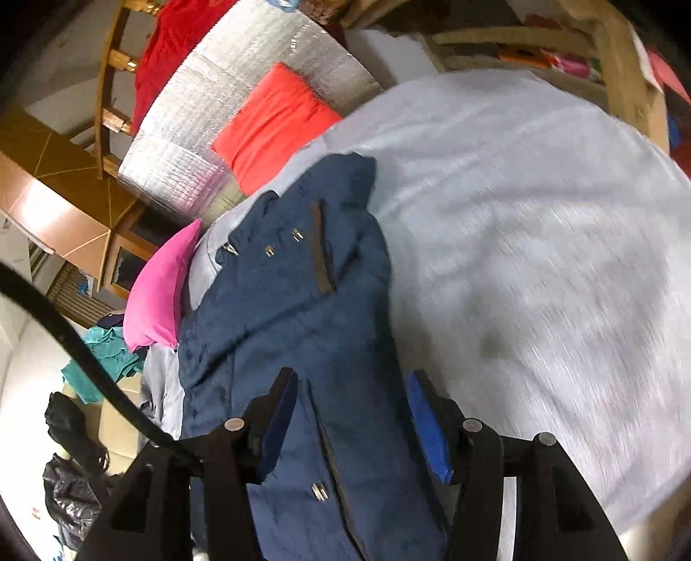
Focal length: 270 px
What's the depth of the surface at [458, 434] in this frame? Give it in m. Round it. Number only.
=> 0.07
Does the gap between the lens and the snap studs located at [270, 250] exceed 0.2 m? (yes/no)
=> Yes.
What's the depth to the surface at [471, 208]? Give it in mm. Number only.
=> 195
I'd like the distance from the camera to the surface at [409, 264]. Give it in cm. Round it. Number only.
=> 23
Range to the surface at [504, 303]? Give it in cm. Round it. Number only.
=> 14
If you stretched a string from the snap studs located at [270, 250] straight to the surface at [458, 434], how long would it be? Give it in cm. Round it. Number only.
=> 29
